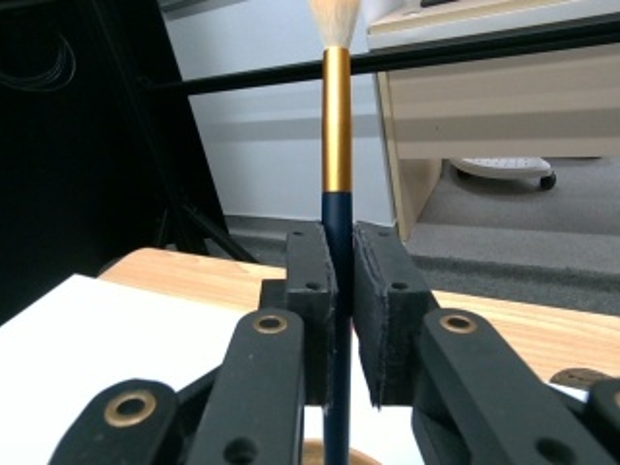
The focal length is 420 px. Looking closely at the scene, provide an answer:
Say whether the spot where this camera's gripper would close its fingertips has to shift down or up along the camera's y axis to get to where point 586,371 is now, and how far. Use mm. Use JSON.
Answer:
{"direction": "down", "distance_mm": 87}

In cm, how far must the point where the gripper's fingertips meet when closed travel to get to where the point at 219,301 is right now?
35.7

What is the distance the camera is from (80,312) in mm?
449

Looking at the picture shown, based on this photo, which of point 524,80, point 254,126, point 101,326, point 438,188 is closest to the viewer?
point 101,326

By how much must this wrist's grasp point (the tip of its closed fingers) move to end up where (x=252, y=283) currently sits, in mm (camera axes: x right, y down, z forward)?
(-70, 48, 353)

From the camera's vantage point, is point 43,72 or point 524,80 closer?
point 524,80

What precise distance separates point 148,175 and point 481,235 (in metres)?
1.177

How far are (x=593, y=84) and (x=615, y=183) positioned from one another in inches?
28.64

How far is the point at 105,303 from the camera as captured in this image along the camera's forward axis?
0.455 m

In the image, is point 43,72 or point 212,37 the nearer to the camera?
point 43,72

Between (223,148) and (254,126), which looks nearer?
(254,126)

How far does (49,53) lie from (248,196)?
2.713ft

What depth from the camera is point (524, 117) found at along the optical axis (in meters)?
1.156

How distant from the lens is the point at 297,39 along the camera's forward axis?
1.324 m

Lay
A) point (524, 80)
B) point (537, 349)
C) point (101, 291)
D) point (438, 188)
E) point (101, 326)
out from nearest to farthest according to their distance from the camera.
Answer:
point (537, 349)
point (101, 326)
point (101, 291)
point (524, 80)
point (438, 188)

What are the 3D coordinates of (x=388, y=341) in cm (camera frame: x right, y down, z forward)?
(1.4, 2.0, 7.6)

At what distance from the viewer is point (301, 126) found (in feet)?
4.768

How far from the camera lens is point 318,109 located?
1388 millimetres

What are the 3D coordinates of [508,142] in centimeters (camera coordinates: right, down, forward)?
(56.6, -25.7, 120.9)

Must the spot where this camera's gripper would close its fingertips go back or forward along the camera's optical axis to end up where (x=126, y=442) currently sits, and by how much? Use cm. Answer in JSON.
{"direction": "back", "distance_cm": 6.4}

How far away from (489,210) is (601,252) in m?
0.408

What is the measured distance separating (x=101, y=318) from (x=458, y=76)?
1.104 metres

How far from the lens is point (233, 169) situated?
169.2 cm

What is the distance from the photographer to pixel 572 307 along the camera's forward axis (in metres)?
1.122

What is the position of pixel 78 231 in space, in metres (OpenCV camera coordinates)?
(-0.738, -0.003, 1.317)

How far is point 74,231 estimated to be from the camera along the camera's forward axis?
1.305m

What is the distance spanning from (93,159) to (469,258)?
4.140ft
